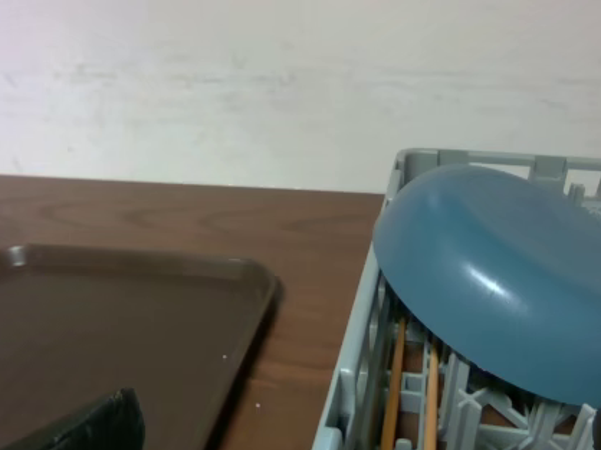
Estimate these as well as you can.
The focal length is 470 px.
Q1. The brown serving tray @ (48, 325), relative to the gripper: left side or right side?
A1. left

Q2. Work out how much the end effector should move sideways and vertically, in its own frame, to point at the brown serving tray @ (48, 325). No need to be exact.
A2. left by 26cm / down by 14cm

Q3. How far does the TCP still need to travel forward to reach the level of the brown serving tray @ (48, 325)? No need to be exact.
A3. 24cm

